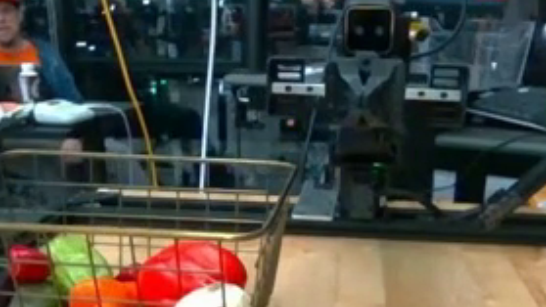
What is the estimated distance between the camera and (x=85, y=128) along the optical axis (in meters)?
2.06

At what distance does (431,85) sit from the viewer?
59.9 centimetres

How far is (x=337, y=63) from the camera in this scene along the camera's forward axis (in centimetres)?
57.5

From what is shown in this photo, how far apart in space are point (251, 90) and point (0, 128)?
3.503 feet

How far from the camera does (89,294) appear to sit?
19.44 inches

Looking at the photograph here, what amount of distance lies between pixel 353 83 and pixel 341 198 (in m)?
0.24

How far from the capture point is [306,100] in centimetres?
60.3

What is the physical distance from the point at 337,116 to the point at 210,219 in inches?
10.38

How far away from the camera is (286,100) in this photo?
1.997ft

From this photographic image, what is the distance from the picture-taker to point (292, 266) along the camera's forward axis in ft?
2.14

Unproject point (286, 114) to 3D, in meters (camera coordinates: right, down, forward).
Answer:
(0.013, -0.036, 0.617)

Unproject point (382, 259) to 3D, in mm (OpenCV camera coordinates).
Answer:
(119, 116, 681)

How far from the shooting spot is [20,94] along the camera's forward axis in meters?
2.21

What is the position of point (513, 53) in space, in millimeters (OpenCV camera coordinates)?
(410, -168, 1102)

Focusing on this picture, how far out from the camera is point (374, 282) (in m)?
0.61
